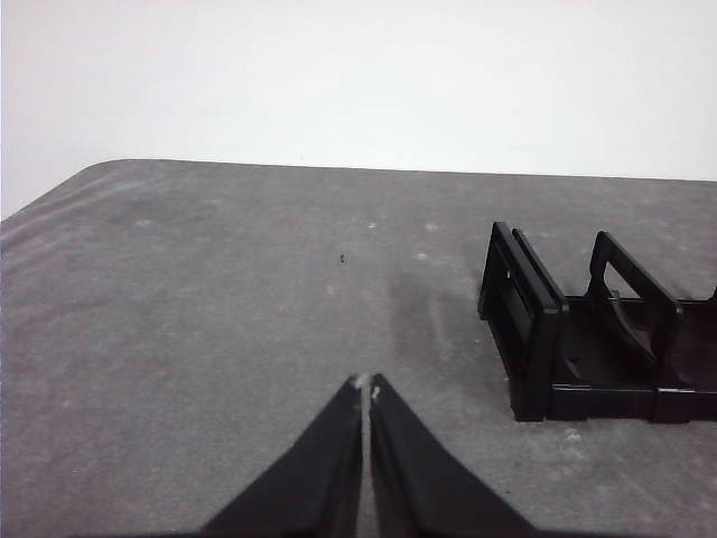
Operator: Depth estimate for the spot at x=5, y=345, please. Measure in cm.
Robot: Approx. 34.6 centimeters.
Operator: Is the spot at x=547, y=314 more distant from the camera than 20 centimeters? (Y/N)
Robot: Y.
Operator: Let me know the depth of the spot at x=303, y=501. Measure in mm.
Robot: Approx. 73 millimeters.
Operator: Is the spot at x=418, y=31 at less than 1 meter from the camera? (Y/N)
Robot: Y.
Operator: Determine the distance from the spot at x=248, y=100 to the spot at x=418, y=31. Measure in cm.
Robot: Approx. 23.9 centimeters.
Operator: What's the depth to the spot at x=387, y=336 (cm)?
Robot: Approx. 37.3 centimeters.
